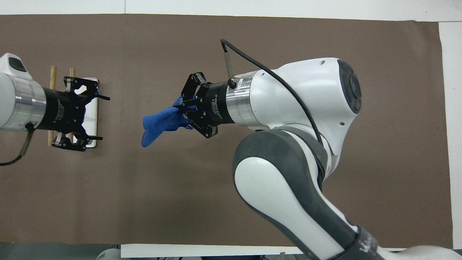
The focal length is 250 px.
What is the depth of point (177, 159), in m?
0.844
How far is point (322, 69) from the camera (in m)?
0.298
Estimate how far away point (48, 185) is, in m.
0.836
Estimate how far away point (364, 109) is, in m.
0.858
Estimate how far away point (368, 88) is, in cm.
86.4
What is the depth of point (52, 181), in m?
0.836
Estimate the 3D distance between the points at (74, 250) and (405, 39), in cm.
207.4
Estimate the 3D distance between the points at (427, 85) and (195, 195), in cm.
90.1
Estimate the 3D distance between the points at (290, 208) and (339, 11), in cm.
87.5
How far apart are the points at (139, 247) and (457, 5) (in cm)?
140.5
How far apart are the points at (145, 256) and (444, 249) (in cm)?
79.6
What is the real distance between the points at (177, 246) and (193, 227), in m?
0.081
